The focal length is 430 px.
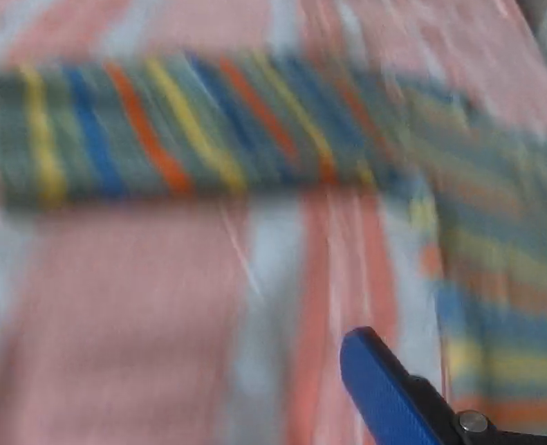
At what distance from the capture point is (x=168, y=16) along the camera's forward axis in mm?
287

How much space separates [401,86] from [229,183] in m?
0.224

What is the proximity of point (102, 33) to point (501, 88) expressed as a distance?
481mm

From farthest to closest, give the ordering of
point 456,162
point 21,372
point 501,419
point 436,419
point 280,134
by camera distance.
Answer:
point 456,162 → point 280,134 → point 501,419 → point 21,372 → point 436,419

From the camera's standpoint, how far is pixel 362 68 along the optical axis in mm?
342

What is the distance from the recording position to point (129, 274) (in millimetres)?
160

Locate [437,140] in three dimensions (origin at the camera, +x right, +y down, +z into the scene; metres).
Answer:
(0.132, -0.062, 0.318)

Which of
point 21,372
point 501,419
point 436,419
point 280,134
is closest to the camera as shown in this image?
point 436,419

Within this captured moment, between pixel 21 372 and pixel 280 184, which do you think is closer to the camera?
pixel 21 372

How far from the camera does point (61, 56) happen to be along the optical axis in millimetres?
221

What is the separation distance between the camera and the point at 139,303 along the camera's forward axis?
0.155 metres

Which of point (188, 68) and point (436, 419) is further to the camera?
point (188, 68)

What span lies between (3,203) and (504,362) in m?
0.263

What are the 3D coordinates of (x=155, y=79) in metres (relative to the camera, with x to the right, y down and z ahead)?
(-0.067, -0.085, 0.236)

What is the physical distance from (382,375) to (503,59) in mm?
682

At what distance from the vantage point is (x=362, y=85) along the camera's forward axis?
317mm

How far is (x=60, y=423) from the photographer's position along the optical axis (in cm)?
11.6

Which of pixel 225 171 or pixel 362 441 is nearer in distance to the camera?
pixel 362 441

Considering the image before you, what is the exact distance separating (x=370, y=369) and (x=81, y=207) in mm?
134

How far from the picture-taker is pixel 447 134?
0.333m

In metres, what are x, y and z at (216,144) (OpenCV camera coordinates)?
(-0.029, -0.040, 0.218)

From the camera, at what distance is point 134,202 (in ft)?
0.594

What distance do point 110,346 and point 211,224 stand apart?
72mm
